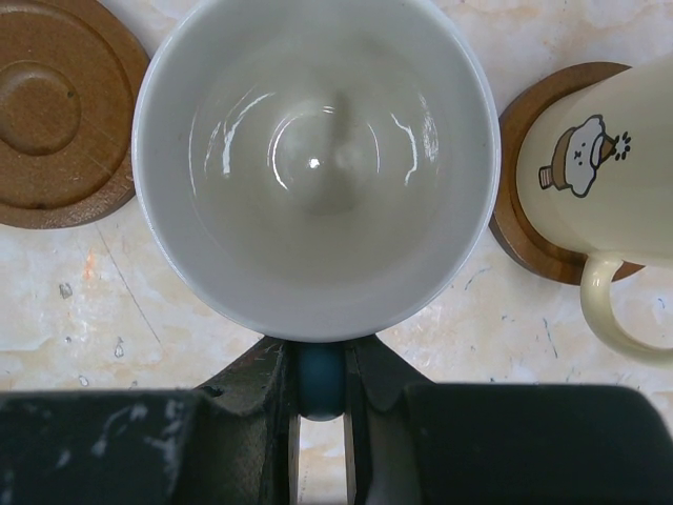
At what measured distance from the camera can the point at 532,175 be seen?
0.187 metres

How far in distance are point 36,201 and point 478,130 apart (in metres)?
0.193

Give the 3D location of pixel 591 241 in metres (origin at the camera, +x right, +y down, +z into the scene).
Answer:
(0.106, -0.006, 0.169)

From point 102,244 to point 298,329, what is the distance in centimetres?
14.8

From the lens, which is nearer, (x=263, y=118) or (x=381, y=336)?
(x=263, y=118)

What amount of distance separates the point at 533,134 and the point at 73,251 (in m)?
0.227

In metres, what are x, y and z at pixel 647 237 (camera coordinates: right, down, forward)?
(0.104, -0.006, 0.136)

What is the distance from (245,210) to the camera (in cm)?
12.6

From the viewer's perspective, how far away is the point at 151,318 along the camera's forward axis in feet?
0.675

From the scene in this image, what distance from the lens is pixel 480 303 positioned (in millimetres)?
217

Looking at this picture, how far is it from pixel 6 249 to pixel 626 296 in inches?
12.59

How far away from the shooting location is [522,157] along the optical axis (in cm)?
19.7

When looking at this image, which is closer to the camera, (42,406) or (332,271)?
(42,406)

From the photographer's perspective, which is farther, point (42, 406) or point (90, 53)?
point (90, 53)

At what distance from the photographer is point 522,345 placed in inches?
8.73

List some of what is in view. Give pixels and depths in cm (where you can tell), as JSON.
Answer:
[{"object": "bare dark brown coaster", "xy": [53, 116], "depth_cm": 18.6}, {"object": "cream mug", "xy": [605, 158], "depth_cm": 14.2}, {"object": "empty white mug", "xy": [315, 158]}]

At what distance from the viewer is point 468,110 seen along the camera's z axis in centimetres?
10.1

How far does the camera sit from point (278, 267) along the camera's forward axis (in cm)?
11.6
